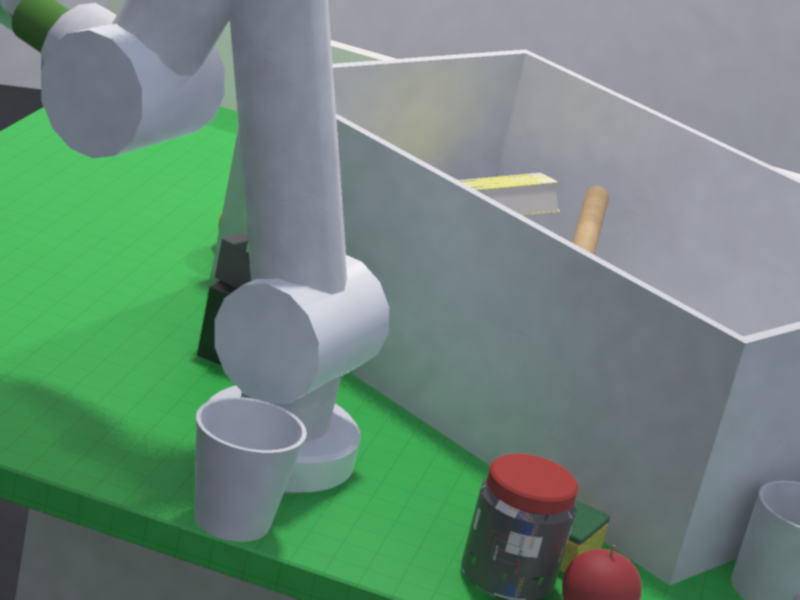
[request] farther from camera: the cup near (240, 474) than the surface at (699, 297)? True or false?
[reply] False.
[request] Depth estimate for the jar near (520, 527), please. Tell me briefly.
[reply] The camera is 1.43 m from the jar near (520, 527).
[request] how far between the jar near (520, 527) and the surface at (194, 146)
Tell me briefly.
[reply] I get 0.94 m.
